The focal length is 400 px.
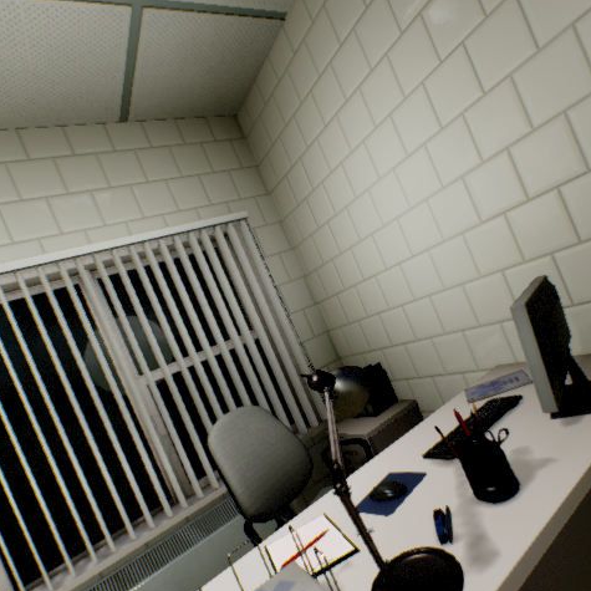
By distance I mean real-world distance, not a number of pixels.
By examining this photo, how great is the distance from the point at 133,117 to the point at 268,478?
258 cm

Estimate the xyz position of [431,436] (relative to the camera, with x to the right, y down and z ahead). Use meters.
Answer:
(0.55, 0.57, 1.54)

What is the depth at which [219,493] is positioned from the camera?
2535 mm

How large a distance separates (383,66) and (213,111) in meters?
1.61

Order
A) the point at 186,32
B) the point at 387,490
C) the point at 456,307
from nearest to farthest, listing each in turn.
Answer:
1. the point at 387,490
2. the point at 456,307
3. the point at 186,32

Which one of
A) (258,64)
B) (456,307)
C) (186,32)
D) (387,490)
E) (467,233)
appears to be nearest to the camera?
(387,490)

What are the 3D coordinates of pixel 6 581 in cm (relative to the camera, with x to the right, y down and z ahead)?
(-153, 154, 221)

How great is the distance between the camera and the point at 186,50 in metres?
2.56

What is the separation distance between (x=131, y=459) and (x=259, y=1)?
288cm

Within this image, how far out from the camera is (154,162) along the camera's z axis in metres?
3.05

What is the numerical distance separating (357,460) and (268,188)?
2256 mm

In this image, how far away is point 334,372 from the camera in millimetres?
1079

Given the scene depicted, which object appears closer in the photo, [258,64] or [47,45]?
[47,45]

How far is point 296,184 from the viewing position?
306 cm

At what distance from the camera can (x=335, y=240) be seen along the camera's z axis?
113 inches

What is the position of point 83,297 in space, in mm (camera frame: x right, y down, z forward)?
(-1375, 28, 2778)

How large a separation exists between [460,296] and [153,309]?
2.08 meters

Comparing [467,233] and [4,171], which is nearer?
[467,233]

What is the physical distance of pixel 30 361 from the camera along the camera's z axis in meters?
2.30

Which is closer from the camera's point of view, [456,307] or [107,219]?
[456,307]

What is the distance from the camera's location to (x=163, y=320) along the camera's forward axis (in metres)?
2.64

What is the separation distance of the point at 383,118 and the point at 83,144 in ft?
6.55

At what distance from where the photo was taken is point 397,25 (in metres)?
1.97
